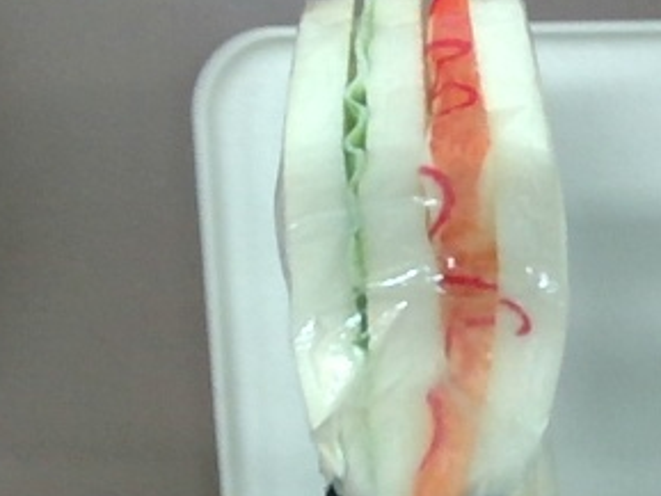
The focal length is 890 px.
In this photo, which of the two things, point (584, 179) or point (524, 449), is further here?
point (584, 179)

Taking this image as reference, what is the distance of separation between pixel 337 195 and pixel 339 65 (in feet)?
0.10

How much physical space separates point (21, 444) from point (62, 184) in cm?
11.7

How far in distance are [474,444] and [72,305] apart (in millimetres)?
284

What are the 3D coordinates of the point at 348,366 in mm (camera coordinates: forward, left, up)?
(153, -4, -20)

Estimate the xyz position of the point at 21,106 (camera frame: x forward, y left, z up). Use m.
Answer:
(0.382, 0.122, 0.058)

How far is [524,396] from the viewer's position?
5.76 inches

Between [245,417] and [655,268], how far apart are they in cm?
18.3

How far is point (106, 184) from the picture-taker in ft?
1.26

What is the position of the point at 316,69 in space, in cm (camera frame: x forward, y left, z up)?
(17.7, 0.2, 3.5)

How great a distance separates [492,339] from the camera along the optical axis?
0.15m

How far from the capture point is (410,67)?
17.3cm

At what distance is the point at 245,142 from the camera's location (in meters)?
0.36

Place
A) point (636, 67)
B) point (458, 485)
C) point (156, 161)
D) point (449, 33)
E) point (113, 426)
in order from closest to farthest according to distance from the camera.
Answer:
point (458, 485)
point (449, 33)
point (636, 67)
point (156, 161)
point (113, 426)

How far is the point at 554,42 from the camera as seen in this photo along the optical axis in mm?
334

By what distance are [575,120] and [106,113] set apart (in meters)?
0.19

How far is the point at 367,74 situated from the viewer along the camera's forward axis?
0.572 ft

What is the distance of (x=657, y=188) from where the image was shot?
33.8 cm

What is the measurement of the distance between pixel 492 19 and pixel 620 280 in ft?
0.66

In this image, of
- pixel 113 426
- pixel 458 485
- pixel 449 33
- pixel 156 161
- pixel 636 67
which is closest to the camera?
pixel 458 485

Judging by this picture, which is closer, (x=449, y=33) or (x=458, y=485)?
(x=458, y=485)

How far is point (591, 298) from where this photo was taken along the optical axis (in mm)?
353
